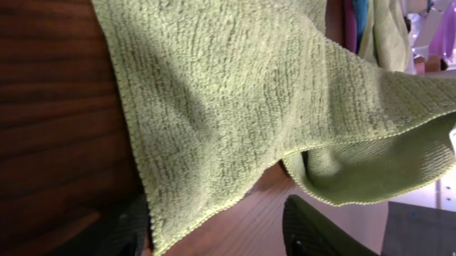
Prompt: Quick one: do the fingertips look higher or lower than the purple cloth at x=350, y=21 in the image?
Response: Lower.

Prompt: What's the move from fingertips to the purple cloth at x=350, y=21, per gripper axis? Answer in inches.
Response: Right by 8.1 in, up by 1.5 in, forward by 12.6 in.

